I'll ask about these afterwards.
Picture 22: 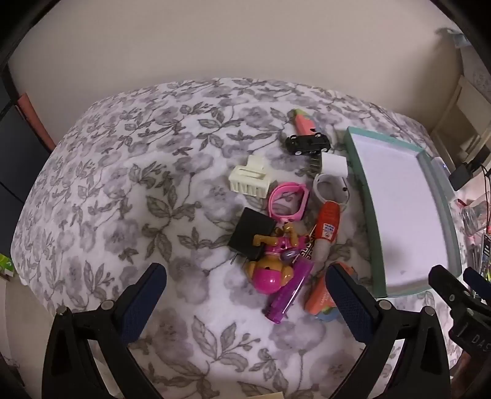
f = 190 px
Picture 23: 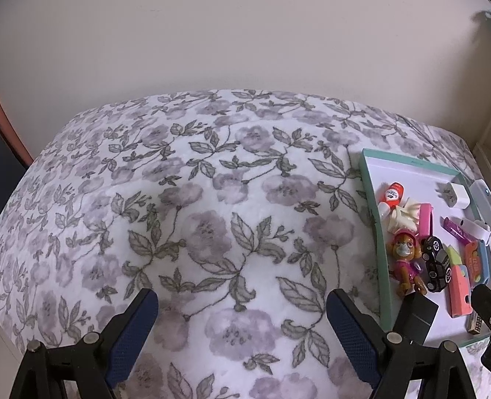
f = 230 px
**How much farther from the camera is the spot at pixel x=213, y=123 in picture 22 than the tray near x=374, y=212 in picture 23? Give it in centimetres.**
8.6cm

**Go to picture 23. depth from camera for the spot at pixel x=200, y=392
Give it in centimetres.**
16.4cm

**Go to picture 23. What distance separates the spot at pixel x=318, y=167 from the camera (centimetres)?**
33.7cm

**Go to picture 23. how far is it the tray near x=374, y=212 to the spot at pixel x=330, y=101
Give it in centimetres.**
31.7cm

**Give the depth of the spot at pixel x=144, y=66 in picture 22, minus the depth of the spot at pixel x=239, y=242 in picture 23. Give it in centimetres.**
15.8cm

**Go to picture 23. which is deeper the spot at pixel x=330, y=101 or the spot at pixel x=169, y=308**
The spot at pixel x=330, y=101

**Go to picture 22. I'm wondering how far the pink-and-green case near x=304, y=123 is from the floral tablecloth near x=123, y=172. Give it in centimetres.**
34.8cm

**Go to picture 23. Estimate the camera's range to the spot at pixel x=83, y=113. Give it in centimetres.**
62.6cm

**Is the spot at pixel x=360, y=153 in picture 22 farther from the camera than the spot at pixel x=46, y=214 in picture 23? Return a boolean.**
False

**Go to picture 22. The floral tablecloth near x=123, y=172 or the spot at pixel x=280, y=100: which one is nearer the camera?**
The floral tablecloth near x=123, y=172

